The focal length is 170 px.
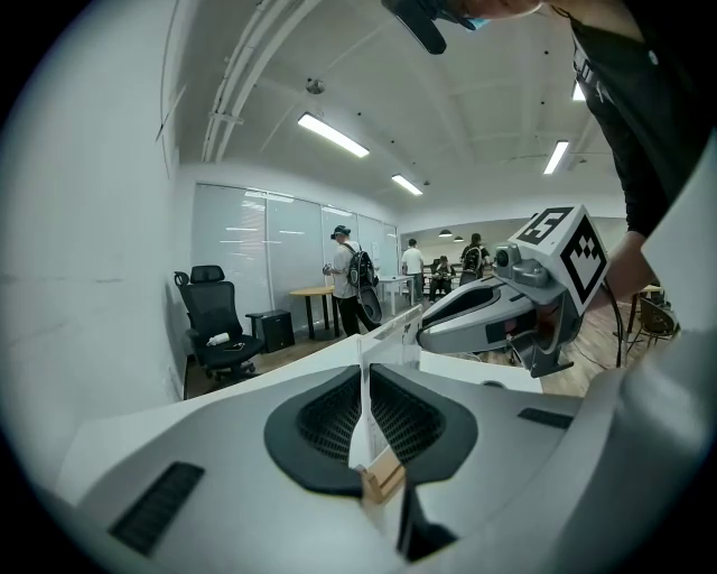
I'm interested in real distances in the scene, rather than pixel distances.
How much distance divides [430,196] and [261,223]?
4.54 metres

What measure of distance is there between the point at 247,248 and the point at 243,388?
2268 mm

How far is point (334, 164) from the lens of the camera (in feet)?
9.69

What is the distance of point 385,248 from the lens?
4546 millimetres

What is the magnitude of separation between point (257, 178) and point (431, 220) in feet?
14.79

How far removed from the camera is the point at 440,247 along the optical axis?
556.0cm

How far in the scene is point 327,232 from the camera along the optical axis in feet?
10.02

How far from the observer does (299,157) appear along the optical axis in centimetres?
244.2

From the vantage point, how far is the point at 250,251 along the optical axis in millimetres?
2084

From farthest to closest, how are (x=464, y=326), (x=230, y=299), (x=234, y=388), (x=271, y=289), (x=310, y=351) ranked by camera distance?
1. (x=271, y=289)
2. (x=310, y=351)
3. (x=230, y=299)
4. (x=234, y=388)
5. (x=464, y=326)

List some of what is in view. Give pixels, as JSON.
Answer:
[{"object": "card", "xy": [364, 403]}, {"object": "small wooden holder", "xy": [383, 474]}]

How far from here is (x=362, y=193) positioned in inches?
148.02

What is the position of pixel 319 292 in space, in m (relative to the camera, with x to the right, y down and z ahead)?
(-0.537, 0.049, 2.183)

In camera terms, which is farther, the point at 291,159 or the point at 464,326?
the point at 291,159

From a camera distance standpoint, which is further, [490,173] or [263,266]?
[490,173]

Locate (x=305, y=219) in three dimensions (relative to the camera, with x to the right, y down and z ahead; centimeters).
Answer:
(-94.3, -117.7, 268.5)

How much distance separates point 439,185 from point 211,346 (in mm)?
5845

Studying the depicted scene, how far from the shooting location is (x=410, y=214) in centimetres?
491.5
